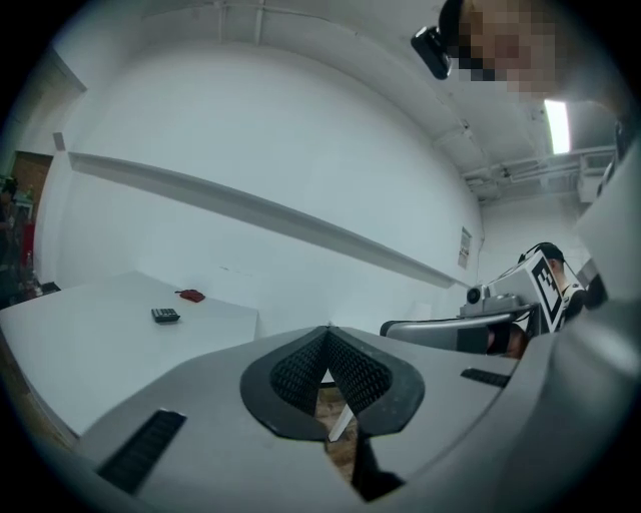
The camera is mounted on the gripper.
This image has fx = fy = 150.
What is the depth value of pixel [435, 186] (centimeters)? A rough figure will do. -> 126cm or so.
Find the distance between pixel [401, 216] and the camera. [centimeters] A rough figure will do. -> It's roughly 109cm from the lens.
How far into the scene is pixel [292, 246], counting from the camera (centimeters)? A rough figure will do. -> The depth is 97cm.
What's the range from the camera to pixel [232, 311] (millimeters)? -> Estimated at 787mm.
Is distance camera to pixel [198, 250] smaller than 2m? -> yes
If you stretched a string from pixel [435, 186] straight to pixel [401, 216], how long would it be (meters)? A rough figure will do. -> ~0.69m
